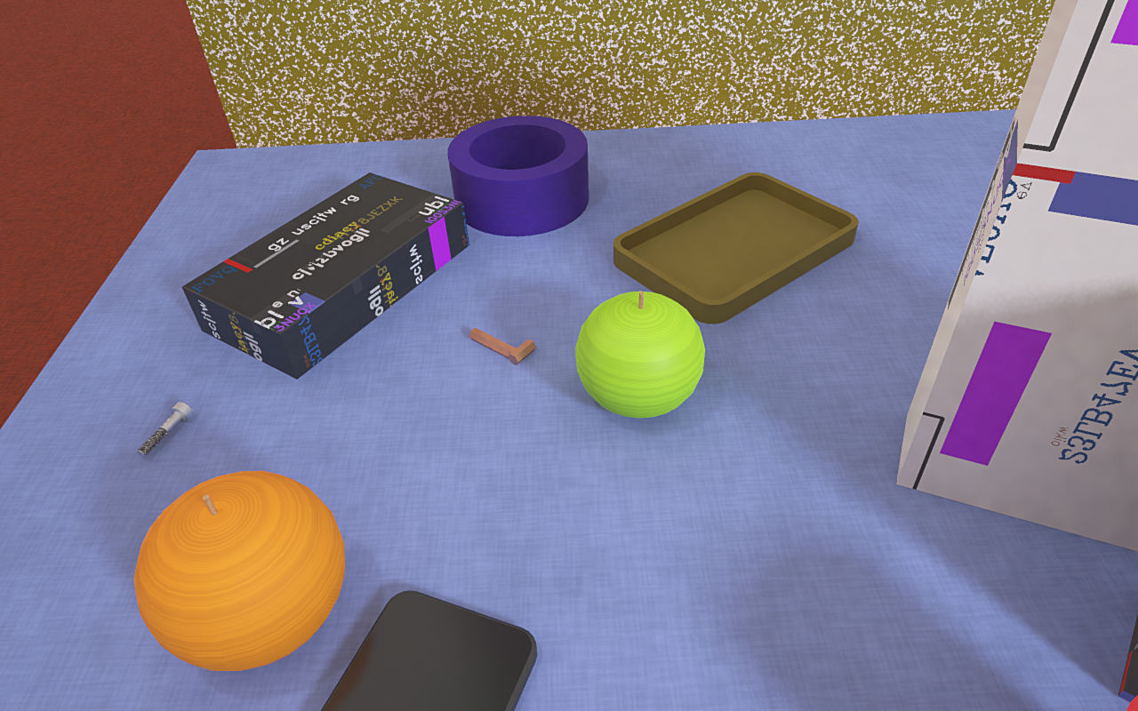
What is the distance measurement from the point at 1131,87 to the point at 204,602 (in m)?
0.374

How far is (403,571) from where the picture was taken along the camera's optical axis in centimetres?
37.9

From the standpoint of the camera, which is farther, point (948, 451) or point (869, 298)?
point (869, 298)

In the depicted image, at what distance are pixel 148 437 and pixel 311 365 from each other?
0.329ft

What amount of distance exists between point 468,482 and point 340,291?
15.8cm

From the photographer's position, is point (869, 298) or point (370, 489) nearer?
point (370, 489)

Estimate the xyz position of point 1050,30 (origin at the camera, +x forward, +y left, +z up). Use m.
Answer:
(0.287, -0.177, 0.120)

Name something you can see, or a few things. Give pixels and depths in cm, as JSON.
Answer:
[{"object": "bolt", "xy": [166, 427], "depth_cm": 44.8}]

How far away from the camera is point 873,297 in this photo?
526 millimetres

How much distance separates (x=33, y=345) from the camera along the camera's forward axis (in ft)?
6.217

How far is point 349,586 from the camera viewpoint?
1.228 feet

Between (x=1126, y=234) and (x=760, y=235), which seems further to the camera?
(x=760, y=235)

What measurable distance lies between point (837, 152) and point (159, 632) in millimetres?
616

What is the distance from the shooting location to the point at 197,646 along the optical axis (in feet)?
0.993

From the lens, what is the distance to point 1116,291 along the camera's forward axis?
0.980 feet

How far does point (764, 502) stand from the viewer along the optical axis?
0.402 meters

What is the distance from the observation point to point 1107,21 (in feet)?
0.811

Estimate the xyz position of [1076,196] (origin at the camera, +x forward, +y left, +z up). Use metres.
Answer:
(0.283, -0.185, 0.058)
